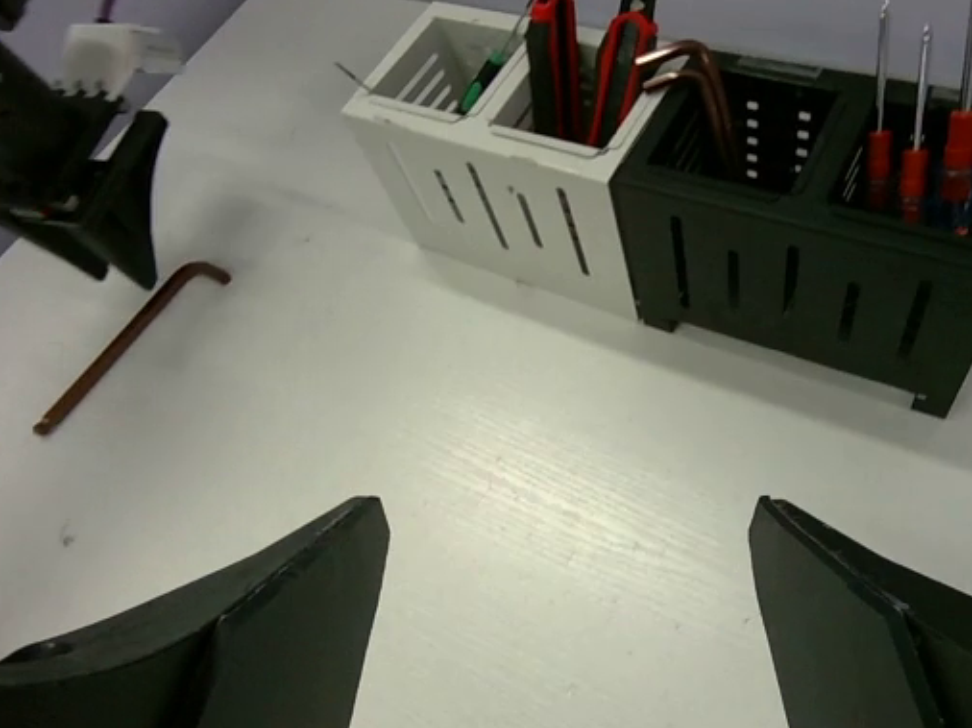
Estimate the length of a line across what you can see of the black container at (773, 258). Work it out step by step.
Real size ≈ 14.8 cm
Edges: (775, 348), (862, 75)
Size in pixels = sqrt((862 - 775)^2 + (348 - 75)^2) = 287 px
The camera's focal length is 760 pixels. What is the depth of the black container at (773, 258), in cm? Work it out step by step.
Depth = focal length * real size / size in pixels = 760 * 14.8 / 287 = 39.2 cm
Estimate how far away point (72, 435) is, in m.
0.550
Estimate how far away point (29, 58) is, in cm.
67.5
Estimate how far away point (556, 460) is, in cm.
45.9
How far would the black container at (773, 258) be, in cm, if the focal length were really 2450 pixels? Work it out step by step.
Depth = focal length * real size / size in pixels = 2450 * 14.8 / 287 = 126.3 cm
